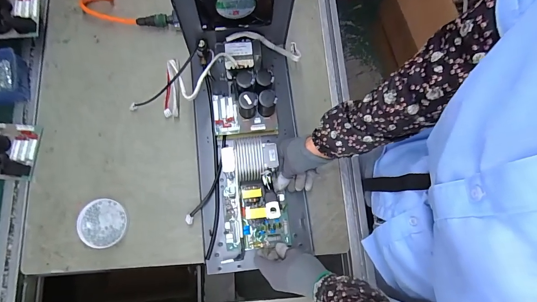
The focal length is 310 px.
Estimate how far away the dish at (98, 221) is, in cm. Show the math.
Edge pixels: (76, 223), (128, 223)
Real size ≈ 9.7 cm
Size in pixels = 128 - 76 = 52 px
Distance = focal length · real size / size in pixels = 310 · 9.7 / 52 = 57.8 cm
